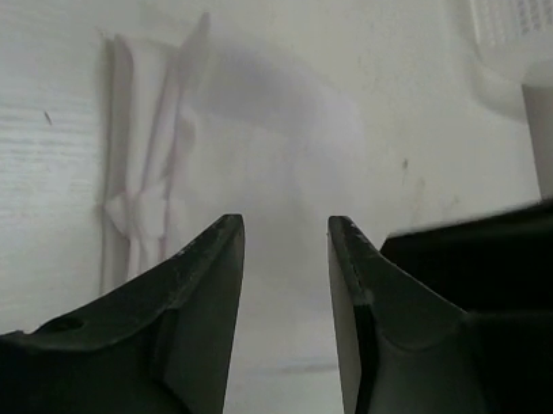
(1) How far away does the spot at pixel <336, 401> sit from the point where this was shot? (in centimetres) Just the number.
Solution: 33.9
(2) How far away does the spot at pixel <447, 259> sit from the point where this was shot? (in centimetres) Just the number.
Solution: 21.0
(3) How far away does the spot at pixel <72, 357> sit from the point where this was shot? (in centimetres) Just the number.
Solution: 4.7
